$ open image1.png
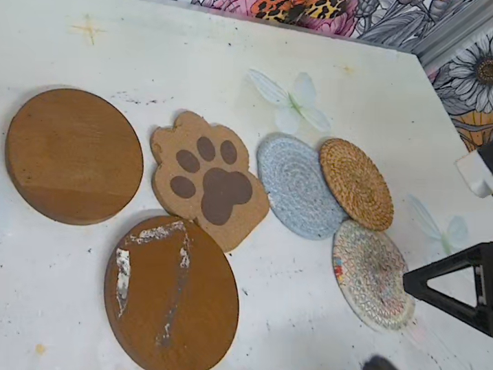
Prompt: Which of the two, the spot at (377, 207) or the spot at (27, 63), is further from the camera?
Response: spot at (377, 207)

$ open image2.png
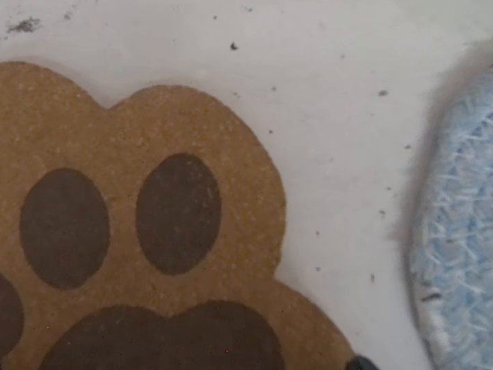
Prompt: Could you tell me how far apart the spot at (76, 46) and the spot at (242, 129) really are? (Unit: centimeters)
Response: 4.7

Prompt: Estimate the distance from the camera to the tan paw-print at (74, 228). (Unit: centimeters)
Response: 10.3

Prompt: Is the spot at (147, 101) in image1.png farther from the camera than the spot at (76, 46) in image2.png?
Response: yes

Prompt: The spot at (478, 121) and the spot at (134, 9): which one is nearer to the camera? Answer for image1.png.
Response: spot at (134, 9)

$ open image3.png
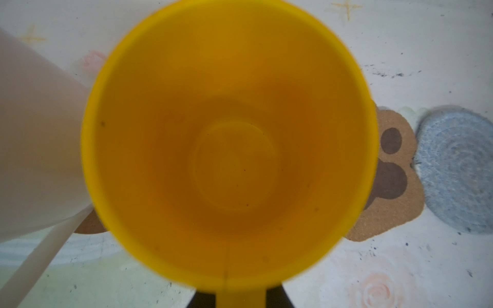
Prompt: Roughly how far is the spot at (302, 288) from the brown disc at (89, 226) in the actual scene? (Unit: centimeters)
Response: 17.8

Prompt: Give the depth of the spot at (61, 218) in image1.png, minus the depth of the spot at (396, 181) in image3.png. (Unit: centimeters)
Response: 17.1

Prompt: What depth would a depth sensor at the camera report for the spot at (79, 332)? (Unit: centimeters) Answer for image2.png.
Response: 10.2

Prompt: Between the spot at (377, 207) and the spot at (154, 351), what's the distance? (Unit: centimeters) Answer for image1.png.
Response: 32.0

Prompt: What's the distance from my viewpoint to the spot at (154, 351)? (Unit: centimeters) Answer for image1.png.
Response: 32.8

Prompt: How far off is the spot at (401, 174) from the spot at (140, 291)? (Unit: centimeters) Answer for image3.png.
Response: 24.1

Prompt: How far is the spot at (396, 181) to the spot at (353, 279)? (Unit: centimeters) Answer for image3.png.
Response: 8.8

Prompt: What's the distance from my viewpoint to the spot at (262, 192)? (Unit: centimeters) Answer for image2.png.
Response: 11.2

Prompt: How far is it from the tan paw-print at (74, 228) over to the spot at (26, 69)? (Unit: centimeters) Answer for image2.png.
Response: 3.8

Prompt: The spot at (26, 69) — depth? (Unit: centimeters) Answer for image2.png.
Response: 10.3

